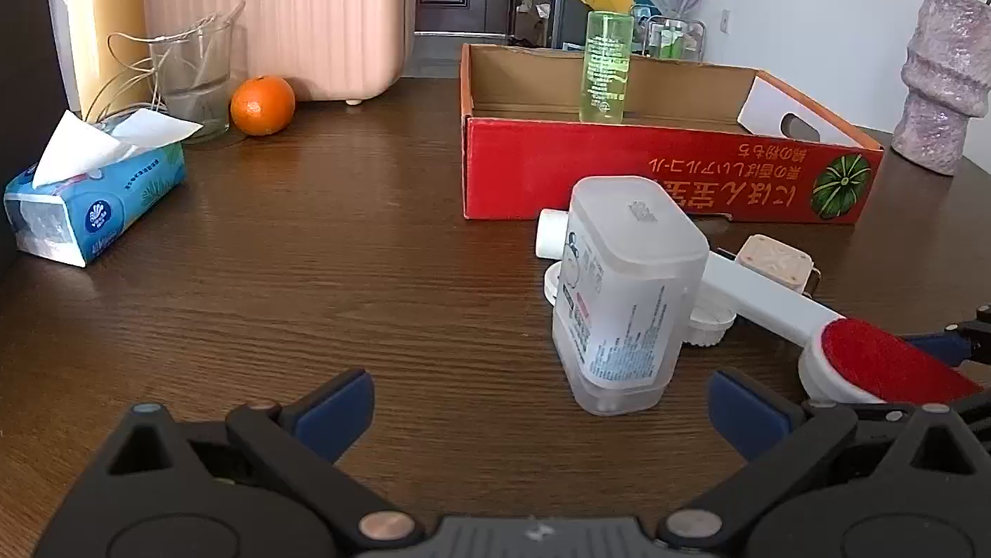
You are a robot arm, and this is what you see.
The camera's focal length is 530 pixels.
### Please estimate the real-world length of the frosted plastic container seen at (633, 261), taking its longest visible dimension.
About 102 millimeters.

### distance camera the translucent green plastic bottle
About 338 millimeters.

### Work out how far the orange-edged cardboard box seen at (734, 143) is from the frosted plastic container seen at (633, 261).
About 197 millimeters.

